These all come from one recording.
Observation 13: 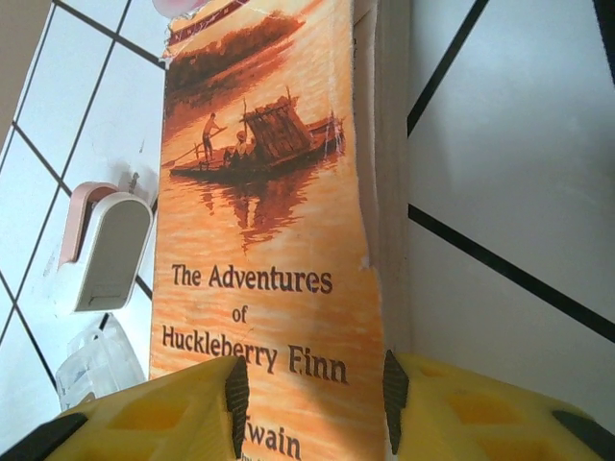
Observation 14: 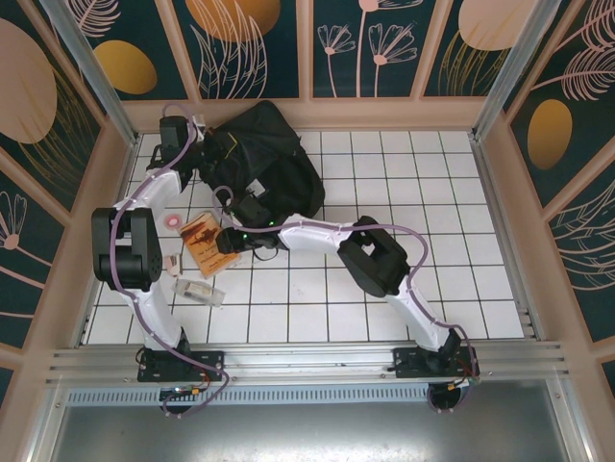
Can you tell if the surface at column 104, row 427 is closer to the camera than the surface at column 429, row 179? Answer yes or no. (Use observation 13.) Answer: yes
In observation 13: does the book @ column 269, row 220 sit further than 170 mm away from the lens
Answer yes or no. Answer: no
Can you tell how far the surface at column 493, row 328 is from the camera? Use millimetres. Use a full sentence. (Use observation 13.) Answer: The depth at the surface at column 493, row 328 is 106 mm.
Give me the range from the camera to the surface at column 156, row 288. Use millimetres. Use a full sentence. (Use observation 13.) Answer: The z-distance from the camera to the surface at column 156, row 288 is 155 mm.
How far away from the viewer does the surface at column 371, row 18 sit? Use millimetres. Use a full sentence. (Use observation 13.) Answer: The distance between the camera and the surface at column 371, row 18 comes out to 114 mm.
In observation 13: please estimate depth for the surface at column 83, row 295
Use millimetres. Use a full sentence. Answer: The z-distance from the camera to the surface at column 83, row 295 is 178 mm.
